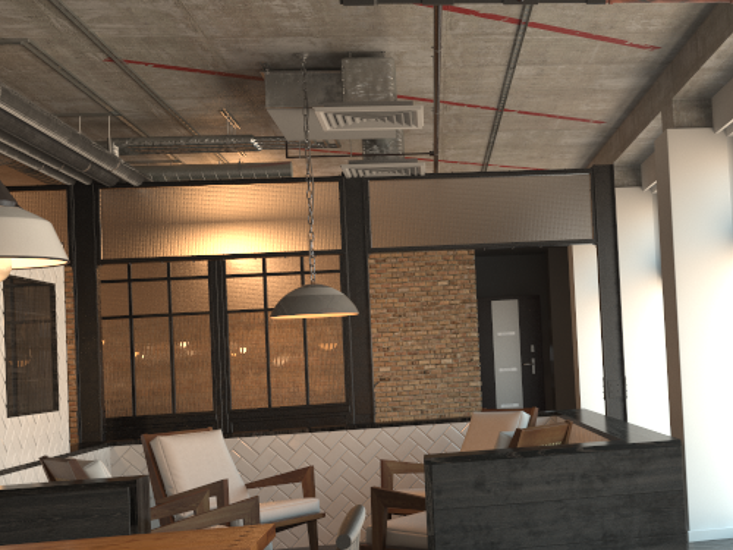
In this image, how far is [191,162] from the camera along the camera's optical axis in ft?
37.1

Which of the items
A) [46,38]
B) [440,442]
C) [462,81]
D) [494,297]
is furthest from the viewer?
[494,297]

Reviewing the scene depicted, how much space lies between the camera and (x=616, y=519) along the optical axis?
17.8ft

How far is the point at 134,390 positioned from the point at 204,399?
559 mm

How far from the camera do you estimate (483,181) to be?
9786mm

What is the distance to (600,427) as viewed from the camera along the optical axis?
22.0 feet

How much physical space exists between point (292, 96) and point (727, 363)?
3.21m

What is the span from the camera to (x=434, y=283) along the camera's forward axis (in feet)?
47.6

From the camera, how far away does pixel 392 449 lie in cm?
893

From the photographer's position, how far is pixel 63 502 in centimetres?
556

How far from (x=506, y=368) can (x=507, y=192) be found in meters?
7.44

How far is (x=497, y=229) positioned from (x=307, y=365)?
2.16m

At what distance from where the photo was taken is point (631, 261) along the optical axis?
1045 cm

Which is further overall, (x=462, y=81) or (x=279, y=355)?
(x=279, y=355)

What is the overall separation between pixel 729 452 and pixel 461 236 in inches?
121

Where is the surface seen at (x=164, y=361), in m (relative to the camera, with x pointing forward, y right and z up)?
(10.88, -1.60, -0.73)

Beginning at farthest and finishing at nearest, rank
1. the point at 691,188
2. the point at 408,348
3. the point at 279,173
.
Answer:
the point at 408,348 > the point at 279,173 > the point at 691,188

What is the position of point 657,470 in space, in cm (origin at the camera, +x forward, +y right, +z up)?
(543, 132, -89)

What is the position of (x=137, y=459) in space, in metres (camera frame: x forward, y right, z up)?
(9.02, -1.51, -1.28)

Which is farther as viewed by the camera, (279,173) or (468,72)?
(279,173)

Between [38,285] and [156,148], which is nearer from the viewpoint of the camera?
[38,285]

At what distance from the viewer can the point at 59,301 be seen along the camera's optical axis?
804 cm

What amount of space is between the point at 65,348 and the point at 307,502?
5.72ft
